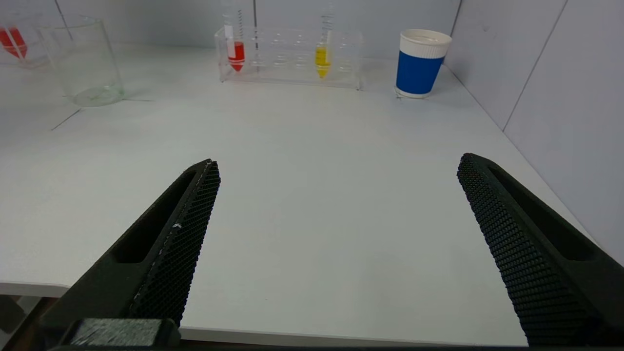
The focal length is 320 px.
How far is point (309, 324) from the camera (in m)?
0.21
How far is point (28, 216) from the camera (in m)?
0.28
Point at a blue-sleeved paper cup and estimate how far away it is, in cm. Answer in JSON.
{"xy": [423, 47], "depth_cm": 45.9}
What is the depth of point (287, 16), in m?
0.63
